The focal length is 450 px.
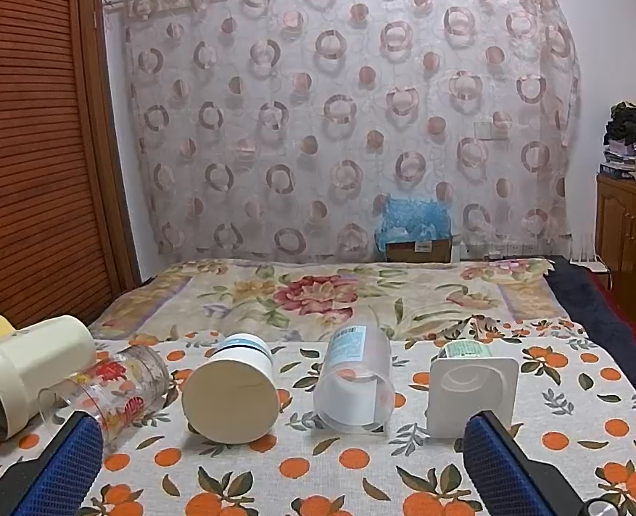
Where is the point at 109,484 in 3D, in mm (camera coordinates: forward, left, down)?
(264, 147, 160)

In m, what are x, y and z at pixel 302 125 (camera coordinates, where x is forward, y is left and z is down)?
(2.126, 0.071, -0.649)

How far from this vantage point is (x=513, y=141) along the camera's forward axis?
1944 mm

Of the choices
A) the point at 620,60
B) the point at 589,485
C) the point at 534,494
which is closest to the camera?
the point at 534,494

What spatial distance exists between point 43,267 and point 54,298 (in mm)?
97

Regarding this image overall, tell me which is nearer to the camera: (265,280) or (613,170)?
(265,280)

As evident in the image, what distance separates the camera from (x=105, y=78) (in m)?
2.004

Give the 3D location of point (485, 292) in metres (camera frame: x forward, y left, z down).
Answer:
(1.234, -0.487, 0.093)

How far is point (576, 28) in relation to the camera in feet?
5.683

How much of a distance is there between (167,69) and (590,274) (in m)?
2.147

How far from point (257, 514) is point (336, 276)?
4.029 ft

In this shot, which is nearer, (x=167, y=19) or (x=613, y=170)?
(x=613, y=170)

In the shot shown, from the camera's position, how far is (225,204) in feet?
7.526

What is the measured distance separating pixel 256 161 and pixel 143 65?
0.835 m

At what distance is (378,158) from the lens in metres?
2.122

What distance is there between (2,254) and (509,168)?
2.054m

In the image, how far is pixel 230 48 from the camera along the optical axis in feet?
6.734

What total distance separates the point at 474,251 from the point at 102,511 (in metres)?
2.099

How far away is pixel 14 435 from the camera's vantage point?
0.310m

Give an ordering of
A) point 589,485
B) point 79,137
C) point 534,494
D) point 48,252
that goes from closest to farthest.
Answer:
point 534,494 < point 589,485 < point 48,252 < point 79,137

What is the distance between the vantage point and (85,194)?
4.217 ft

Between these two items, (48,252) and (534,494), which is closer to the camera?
(534,494)

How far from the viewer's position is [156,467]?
0.928 feet
